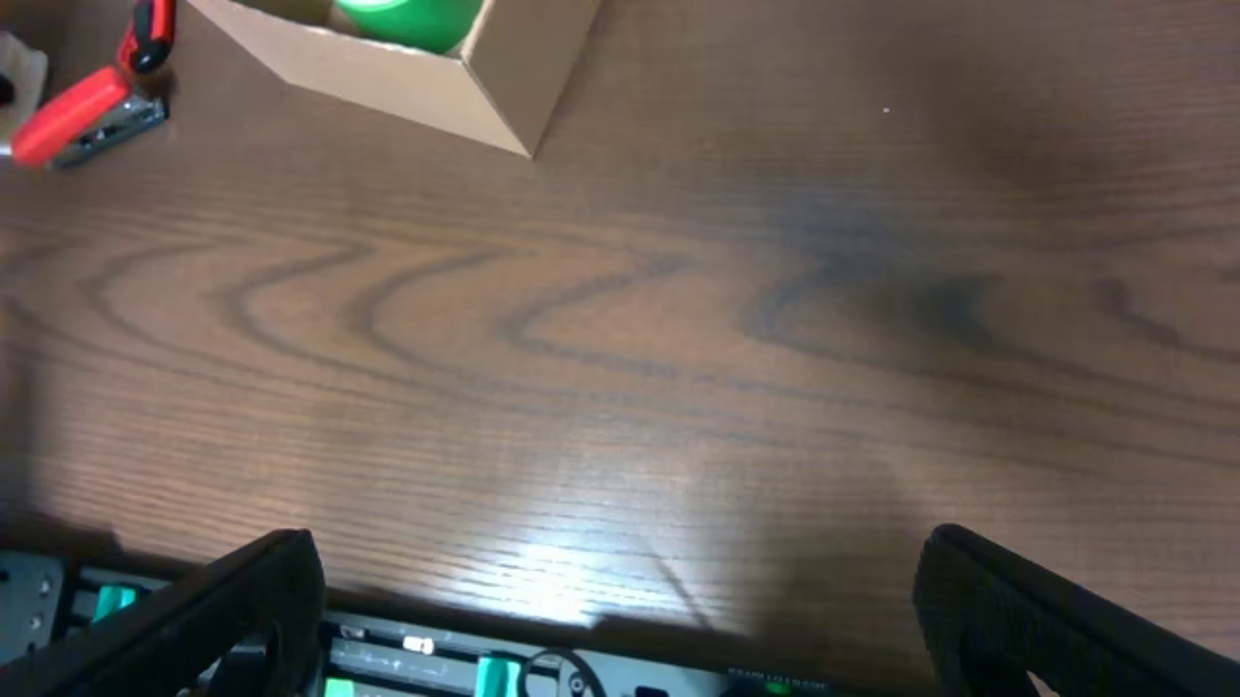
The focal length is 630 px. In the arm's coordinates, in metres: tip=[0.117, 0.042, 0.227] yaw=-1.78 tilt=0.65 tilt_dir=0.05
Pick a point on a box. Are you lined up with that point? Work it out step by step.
Box: at (479, 93)
Spot straight below the gripper: (702, 502)
Error right in the picture ≈ -0.100 m
Error up in the picture ≈ 0.197 m
Picture right, in the arm's axes = (cos(yaw), sin(yaw)) = (cos(-1.78), sin(-1.78)) = (-0.208, -0.978)
Picture up, in the arm's axes = (-sin(yaw), cos(yaw)) = (0.978, -0.208)
Move = error right · picture right + error up · picture up = -0.100 · (-0.208, -0.978) + 0.197 · (0.978, -0.208) = (0.213, 0.057) m
New position = tip + move = (0.117, 0.042) + (0.213, 0.057) = (0.330, 0.099) m
Length of the move = √(0.213² + 0.057²) = 0.220 m
Lined up (within 0.02 m)? 0.220 ≥ 0.02, so no
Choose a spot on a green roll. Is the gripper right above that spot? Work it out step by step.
Green roll: at (419, 30)
Spot straight below the gripper: (702, 502)
Error right in the picture ≈ -0.146 m
Error up in the picture ≈ 0.253 m
Picture right, in the arm's axes = (cos(yaw), sin(yaw)) = (cos(-1.78), sin(-1.78)) = (-0.208, -0.978)
Picture up, in the arm's axes = (-sin(yaw), cos(yaw)) = (0.978, -0.208)
Move = error right · picture right + error up · picture up = -0.146 · (-0.208, -0.978) + 0.253 · (0.978, -0.208) = (0.278, 0.090) m
New position = tip + move = (0.117, 0.042) + (0.278, 0.090) = (0.395, 0.132) m
Length of the move = √(0.278² + 0.090²) = 0.292 m
Lined up (within 0.02 m)? 0.292 ≥ 0.02, so no
